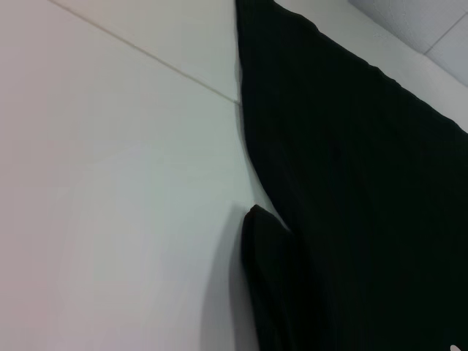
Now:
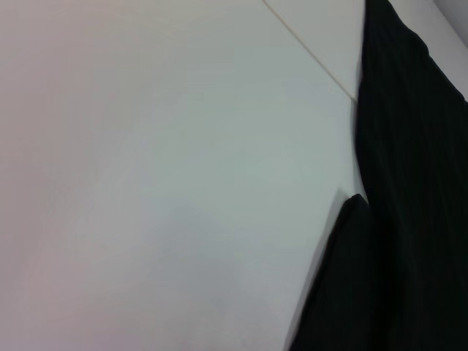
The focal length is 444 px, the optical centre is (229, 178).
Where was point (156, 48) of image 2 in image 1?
out of view
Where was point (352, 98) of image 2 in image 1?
[234, 101]
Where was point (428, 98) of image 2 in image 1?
[326, 74]
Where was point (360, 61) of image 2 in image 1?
[238, 60]
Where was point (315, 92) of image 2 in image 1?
[187, 108]
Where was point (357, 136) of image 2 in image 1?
[247, 140]
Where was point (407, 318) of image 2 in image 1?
[339, 328]
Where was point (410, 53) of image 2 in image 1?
[296, 35]
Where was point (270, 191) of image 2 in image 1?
[140, 241]
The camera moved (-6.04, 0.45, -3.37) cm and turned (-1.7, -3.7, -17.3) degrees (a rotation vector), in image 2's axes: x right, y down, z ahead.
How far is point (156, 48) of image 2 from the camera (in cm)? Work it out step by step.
Same point in image 1: out of view, so can't triangulate
Estimated depth ≈ 24.1 cm
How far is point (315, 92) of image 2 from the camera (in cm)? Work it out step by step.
Same point in image 1: (187, 108)
Lens distortion: small
Without the rotation = (187, 108) rotated by (1.7, 3.7, 17.3) degrees = (240, 90)
Shift in x = 240 - 315 = -75 px
Pixels from centre = 240 - 229 = 11 px
Depth = (focal length · move right - pixels from centre · move ahead) / shift = (444 · (-6.04) - 11 · (-3.37)) / (-75) = (-2681.76 - (-37.07)) / (-75) = -2644.69 / (-75) = 35.3 cm
